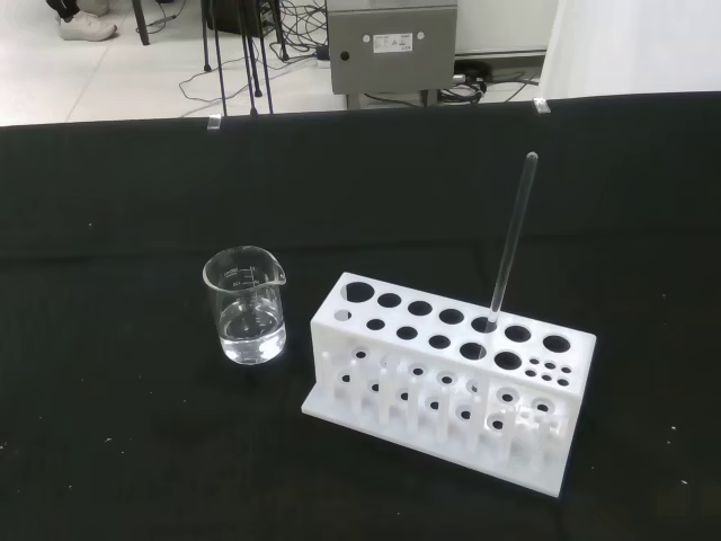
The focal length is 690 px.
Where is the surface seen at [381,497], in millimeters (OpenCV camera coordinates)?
(14, 183, 559)

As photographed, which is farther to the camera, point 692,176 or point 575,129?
point 575,129

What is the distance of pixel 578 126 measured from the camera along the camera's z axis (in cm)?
101.7

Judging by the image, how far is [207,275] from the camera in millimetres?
628

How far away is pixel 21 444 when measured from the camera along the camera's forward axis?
607 millimetres

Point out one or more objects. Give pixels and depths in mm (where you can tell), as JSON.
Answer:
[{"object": "white test tube rack", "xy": [451, 378], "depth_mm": 569}, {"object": "glass rod", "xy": [512, 239]}]

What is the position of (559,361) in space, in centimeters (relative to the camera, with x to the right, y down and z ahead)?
(15.5, 7.1, 54.7)

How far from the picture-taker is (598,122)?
1.024 meters

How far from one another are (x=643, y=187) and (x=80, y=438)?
0.717m

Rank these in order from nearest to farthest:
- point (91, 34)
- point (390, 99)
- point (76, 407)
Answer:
point (76, 407) < point (390, 99) < point (91, 34)

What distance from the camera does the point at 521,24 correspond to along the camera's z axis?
2.803 metres

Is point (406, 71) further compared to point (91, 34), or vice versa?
point (91, 34)

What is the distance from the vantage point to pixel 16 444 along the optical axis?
60.7 centimetres

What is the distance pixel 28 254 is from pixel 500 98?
2270 millimetres

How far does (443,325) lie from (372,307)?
6.5 cm

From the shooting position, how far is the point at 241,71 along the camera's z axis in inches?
114.57

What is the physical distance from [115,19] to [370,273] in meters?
3.164

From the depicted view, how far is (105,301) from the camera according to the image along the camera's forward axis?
2.454 feet
